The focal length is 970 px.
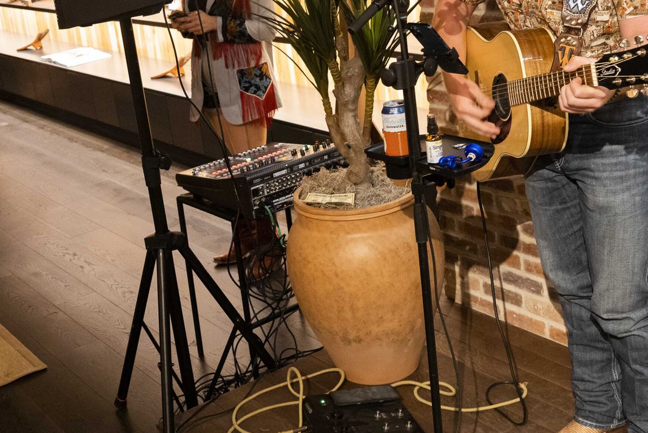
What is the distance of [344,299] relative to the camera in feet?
9.24

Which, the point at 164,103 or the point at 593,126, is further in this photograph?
the point at 164,103

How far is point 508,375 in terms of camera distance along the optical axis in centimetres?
297

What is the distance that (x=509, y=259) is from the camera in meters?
3.20

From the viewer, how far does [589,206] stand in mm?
2255

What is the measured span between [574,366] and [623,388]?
16 centimetres

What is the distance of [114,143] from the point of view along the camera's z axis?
6505 millimetres

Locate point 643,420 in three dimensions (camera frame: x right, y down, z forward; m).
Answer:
(0.73, 0.47, 2.38)

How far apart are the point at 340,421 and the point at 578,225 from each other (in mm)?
798

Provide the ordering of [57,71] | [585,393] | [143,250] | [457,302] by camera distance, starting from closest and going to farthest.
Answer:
[585,393], [457,302], [143,250], [57,71]

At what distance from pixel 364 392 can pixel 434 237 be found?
0.57 m

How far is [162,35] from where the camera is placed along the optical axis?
21.8 ft

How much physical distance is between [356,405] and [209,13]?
188cm

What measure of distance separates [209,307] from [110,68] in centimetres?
328

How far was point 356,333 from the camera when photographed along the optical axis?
2.86 m

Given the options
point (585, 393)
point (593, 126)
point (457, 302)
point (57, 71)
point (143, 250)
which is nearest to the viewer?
point (593, 126)

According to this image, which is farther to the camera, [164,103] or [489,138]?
[164,103]

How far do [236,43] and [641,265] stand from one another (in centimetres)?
212

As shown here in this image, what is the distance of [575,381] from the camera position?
258 centimetres

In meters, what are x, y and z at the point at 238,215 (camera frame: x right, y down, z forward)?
(-0.27, 0.00, 3.07)

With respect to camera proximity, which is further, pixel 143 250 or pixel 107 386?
pixel 143 250

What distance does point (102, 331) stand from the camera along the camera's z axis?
3.92 meters

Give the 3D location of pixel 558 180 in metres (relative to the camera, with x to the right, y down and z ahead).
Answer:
(0.54, -0.09, 2.34)
